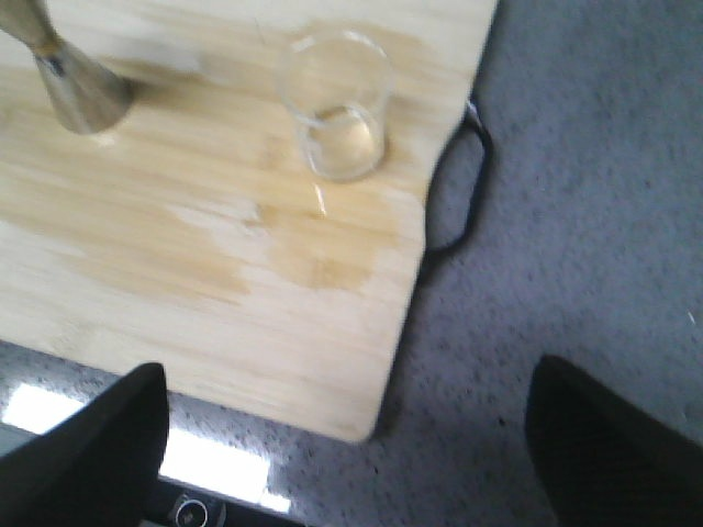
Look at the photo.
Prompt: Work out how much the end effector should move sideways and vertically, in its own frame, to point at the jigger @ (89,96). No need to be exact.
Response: It's 5 in to the left and 2 in up.

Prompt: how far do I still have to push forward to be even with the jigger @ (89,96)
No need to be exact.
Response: Looks like 7 in.

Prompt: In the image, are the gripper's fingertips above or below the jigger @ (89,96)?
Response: The gripper's fingertips appear below the jigger @ (89,96) in the image.

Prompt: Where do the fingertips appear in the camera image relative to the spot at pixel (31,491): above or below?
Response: In the camera image, the fingertips are above the spot at pixel (31,491).

